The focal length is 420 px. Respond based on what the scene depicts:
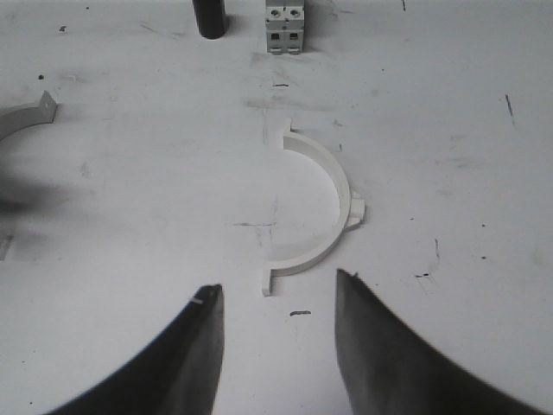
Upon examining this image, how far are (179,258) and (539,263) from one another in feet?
0.919

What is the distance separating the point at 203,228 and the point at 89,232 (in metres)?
0.093

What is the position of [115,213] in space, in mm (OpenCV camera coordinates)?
(-133, 13, 357)

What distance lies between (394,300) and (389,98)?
0.625 feet

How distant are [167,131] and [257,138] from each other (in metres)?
0.084

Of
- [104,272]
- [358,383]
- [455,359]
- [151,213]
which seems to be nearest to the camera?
[358,383]

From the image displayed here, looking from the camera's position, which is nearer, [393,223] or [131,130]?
[393,223]

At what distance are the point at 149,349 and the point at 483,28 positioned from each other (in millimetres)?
473

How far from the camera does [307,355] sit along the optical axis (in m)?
0.305

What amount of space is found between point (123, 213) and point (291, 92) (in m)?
0.190

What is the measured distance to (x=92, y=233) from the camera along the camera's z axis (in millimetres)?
350

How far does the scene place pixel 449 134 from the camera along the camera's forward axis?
38.3 cm

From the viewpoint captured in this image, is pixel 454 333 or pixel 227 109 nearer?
pixel 454 333

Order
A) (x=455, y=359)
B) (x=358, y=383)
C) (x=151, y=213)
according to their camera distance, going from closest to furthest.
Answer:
1. (x=358, y=383)
2. (x=455, y=359)
3. (x=151, y=213)

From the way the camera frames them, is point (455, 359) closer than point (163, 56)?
Yes

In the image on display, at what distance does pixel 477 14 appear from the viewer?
0.447 metres

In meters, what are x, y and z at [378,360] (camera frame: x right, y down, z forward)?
(0.019, 0.030, 0.079)

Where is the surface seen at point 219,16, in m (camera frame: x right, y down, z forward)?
(-0.053, -0.177, 0.420)

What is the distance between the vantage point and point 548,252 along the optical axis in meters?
0.334

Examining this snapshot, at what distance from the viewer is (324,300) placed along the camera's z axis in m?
0.322

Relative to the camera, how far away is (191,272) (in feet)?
1.095

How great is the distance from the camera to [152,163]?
1.238ft

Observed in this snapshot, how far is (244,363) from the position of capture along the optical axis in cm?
30.4
